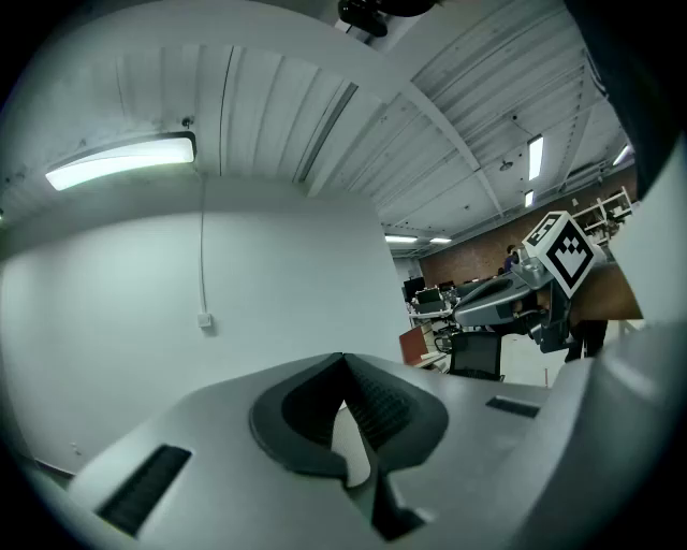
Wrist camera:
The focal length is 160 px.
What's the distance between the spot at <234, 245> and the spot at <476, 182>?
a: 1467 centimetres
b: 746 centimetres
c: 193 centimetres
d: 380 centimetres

d

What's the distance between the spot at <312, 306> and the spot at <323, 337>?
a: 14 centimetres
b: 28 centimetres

b

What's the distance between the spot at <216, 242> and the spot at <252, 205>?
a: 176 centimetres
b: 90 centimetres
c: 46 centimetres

c

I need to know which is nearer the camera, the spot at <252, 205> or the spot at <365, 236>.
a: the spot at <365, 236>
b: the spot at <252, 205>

b

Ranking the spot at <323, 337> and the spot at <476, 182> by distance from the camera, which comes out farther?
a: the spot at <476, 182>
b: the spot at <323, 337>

a

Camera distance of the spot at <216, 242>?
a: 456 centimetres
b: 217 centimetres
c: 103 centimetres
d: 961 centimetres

c

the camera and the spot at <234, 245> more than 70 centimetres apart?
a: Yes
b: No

a

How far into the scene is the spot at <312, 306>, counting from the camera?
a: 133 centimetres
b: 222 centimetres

a

